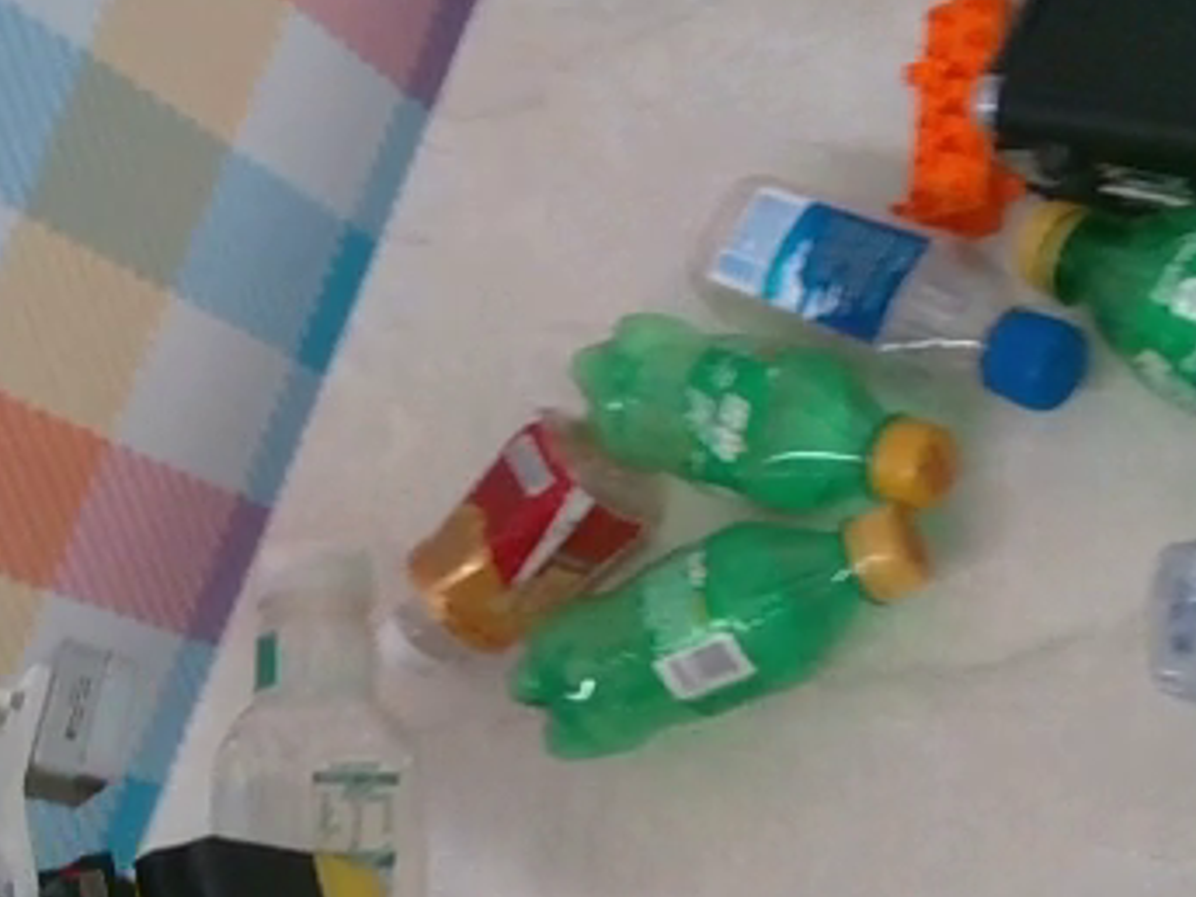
If the small green bottle at pixel column 731, row 617 and the orange toy at pixel column 957, row 186 were packed into a tray keeping their left-to-right order from the photo, which end would the small green bottle at pixel column 731, row 617 go in, right or left?
left
Tap the small green bottle at pixel column 731, row 617 on its side nearest the orange toy at pixel column 957, row 186. Does it scoot right or left as the camera sees it?
left
